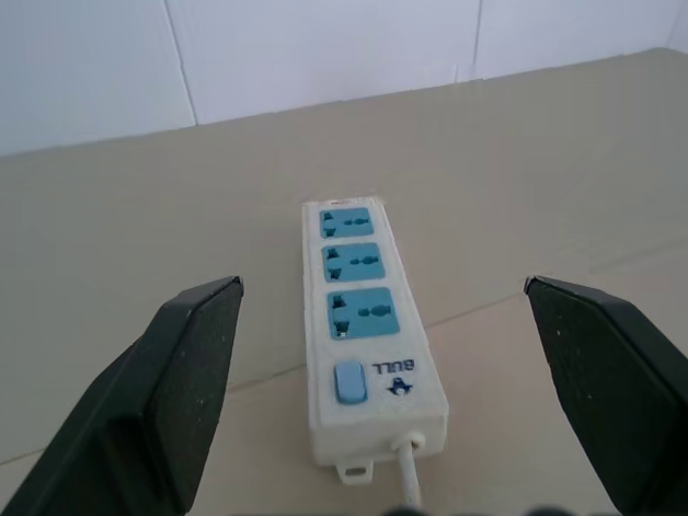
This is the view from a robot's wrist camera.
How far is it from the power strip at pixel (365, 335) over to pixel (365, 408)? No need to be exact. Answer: 4 cm
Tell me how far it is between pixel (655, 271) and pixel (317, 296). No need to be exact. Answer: 23 cm
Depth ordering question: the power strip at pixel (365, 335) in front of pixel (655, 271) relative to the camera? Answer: yes
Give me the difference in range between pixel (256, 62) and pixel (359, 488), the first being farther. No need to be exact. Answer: 29 cm
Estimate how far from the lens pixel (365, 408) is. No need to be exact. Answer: 16 cm
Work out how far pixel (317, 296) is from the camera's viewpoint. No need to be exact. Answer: 21 cm
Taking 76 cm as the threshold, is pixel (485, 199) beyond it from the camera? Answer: no
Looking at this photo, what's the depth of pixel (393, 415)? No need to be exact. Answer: 16 cm
